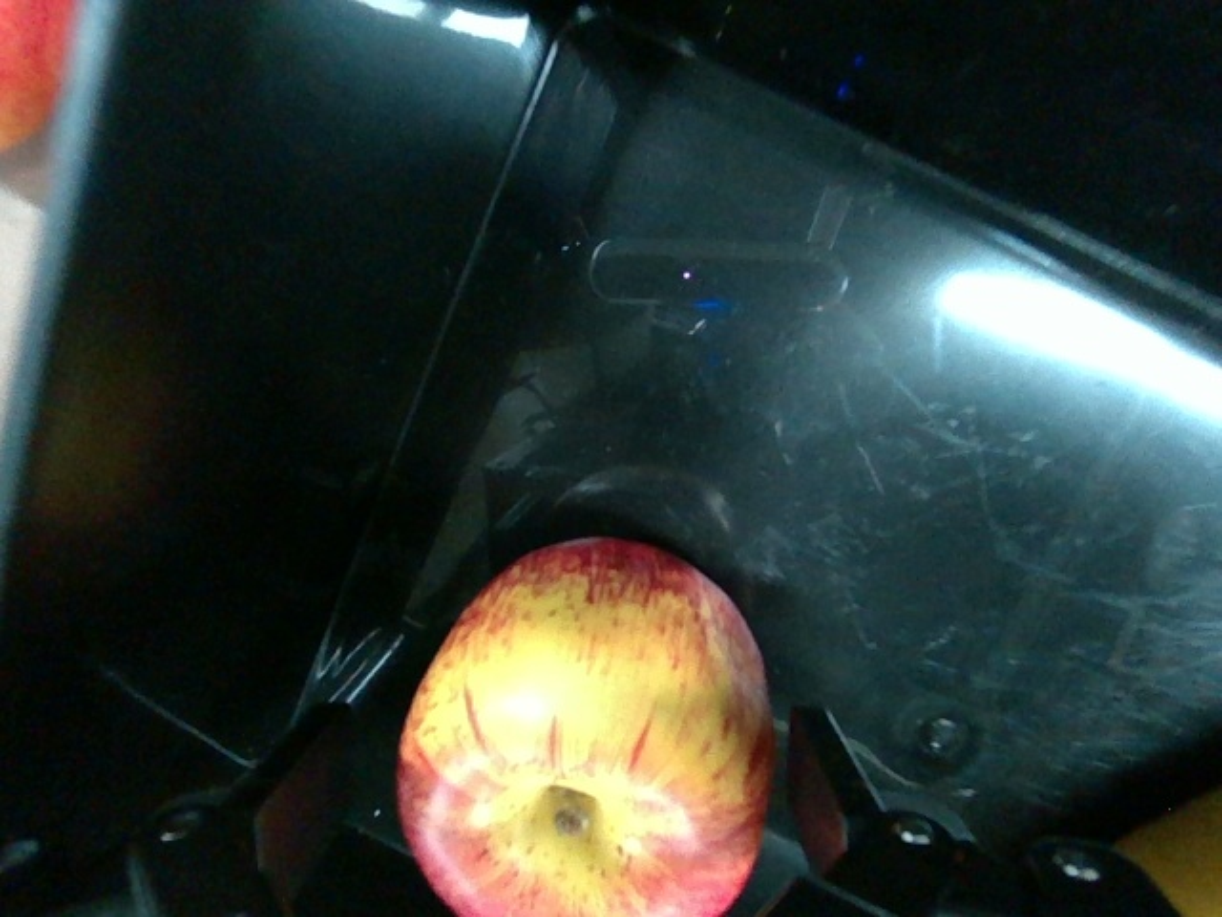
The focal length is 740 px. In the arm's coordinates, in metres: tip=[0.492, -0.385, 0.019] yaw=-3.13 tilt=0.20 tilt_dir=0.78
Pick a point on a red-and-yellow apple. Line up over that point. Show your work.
Red-and-yellow apple: at (571, 669)
Where the gripper would land: (570, 746)
Error right in the image ≈ 0.009 m
Error up in the image ≈ 0.041 m
Image right, in the arm's axes = (cos(yaw), sin(yaw)) = (cos(-3.13), sin(-3.13)) = (-1.000, -0.012)
Image up, in the arm's axes = (-sin(yaw), cos(yaw)) = (0.012, -1.000)
Move = error right * image right + error up * image up = 0.009 * (-1.000, -0.012) + 0.041 * (0.012, -1.000) = (-0.009, -0.041) m
Target = tip + move = (0.492, -0.385) + (-0.009, -0.041) = (0.483, -0.426) m
Length of the move = sqrt((-0.009)^2 + (-0.041)^2) = 0.042 m
Lined up before moving (within 0.02 m)? 0.042 >= 0.02, so no
